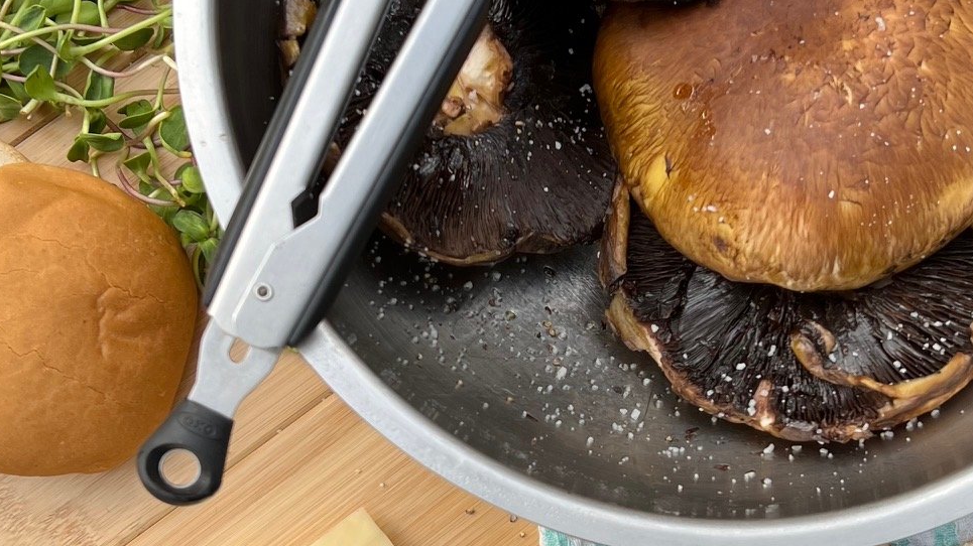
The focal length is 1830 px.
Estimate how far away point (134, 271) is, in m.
0.541
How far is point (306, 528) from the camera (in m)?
0.587
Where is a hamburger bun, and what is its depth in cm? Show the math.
Location: (45, 322)
Opposite edges: (13, 472), (78, 172)
Size in the image = sqrt((78 - 13)**2 + (472 - 172)**2) = 307 px
Real size ~ 9.0 cm
Distance from the camera = focal length * real size / size in the image = 1830 * 9.0 / 307 = 53.6 cm
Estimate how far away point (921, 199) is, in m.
0.472
